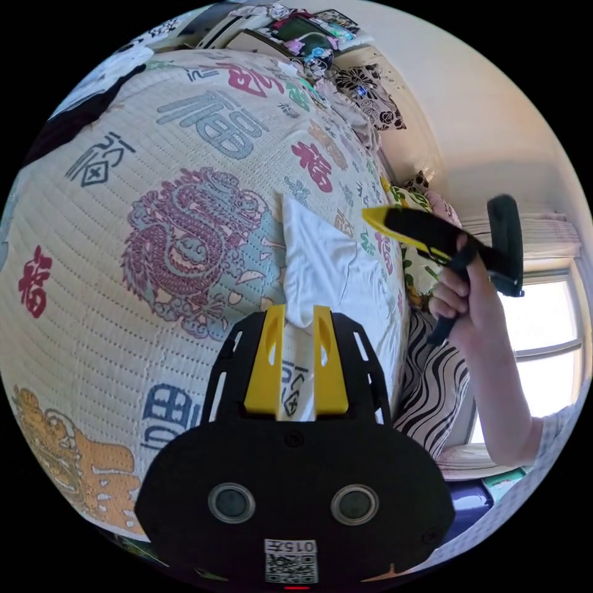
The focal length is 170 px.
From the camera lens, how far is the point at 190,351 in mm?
123

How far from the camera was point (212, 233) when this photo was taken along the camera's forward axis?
0.144 meters

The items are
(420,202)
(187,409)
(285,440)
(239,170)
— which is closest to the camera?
(285,440)

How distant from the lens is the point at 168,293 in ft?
0.376

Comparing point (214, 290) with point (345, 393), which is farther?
point (214, 290)

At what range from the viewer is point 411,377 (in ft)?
2.713

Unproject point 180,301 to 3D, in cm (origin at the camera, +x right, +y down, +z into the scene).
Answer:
(-9.7, 0.1, 12.1)

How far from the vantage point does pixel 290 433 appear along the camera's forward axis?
47 mm

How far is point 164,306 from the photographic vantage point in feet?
0.364

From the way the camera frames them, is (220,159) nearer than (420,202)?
Yes

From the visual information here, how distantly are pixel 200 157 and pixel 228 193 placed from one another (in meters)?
0.057

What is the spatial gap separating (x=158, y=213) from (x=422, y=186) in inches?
70.52

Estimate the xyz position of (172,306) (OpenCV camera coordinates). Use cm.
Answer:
(-10.1, 0.4, 11.6)

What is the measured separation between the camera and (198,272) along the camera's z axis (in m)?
0.134

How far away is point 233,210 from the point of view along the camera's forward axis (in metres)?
0.161

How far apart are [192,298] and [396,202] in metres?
1.146

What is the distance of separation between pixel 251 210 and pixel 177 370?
0.582 ft

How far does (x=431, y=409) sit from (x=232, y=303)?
2.948 feet

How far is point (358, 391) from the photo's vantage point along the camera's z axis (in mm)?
65

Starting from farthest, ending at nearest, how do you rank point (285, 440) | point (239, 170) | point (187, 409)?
1. point (239, 170)
2. point (187, 409)
3. point (285, 440)

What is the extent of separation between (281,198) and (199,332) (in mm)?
196

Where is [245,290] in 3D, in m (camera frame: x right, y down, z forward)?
(-0.054, -0.010, 0.166)

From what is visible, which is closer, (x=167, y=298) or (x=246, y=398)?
(x=246, y=398)
